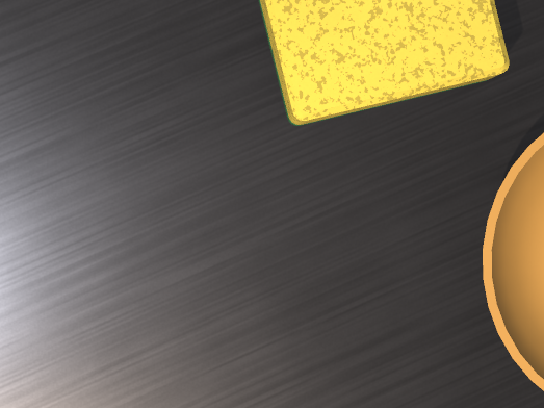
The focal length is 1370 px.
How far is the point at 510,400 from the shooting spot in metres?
0.471

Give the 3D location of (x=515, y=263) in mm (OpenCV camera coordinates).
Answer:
(82, 20, 462)

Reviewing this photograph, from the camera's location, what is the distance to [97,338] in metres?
0.463

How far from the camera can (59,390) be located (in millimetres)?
462

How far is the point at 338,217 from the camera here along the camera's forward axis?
1.535ft

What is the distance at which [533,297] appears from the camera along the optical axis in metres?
0.465

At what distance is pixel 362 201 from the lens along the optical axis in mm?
468

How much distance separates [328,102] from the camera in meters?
0.438

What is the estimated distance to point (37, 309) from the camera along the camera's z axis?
0.462 meters

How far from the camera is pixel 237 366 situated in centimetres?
46.6
